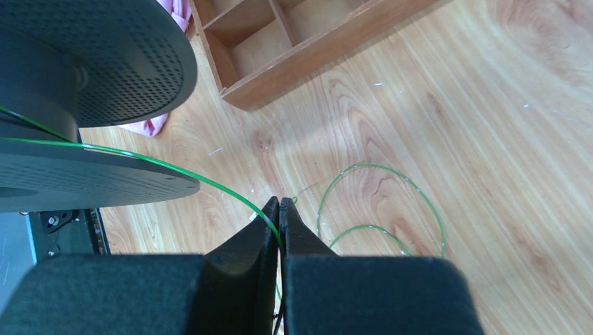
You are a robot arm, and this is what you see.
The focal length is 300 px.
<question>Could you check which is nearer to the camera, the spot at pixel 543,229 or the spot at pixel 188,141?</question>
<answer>the spot at pixel 543,229</answer>
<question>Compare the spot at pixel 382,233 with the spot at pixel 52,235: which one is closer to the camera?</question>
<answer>the spot at pixel 382,233</answer>
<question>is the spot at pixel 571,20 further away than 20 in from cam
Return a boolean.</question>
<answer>false</answer>
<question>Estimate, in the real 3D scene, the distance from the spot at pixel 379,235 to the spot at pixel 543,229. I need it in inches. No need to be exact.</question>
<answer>5 in</answer>
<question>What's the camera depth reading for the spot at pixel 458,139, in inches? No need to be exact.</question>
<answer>11 in</answer>
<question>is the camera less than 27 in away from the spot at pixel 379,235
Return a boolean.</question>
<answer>true</answer>
